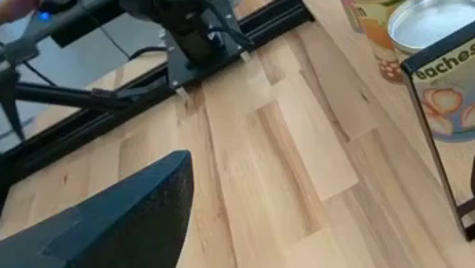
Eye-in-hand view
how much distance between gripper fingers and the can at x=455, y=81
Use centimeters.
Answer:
Around 22.3 cm, I'd say.
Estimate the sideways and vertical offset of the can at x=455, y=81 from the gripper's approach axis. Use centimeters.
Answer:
Shift 9.9 cm right and 4.6 cm down.
